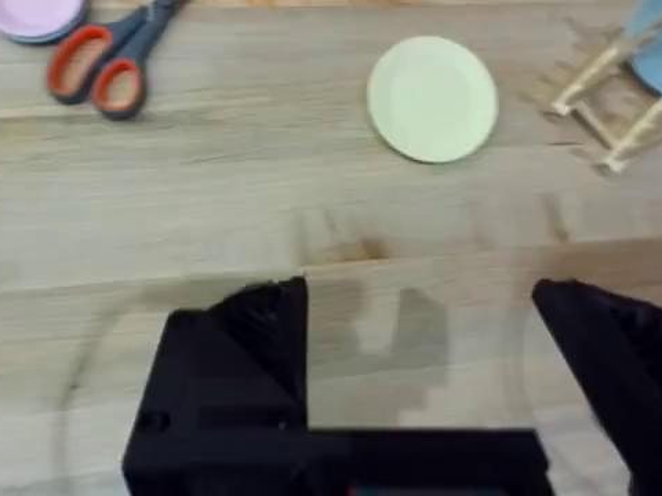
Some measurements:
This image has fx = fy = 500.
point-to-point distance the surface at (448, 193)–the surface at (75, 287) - 31.3 cm.
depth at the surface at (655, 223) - 46.7 cm.
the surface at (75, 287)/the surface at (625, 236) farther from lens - The surface at (625, 236).
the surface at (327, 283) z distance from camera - 40.9 cm.
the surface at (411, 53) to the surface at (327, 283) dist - 21.6 cm.
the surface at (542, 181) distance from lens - 45.4 cm.
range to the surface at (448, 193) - 43.8 cm.
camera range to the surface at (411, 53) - 44.6 cm.
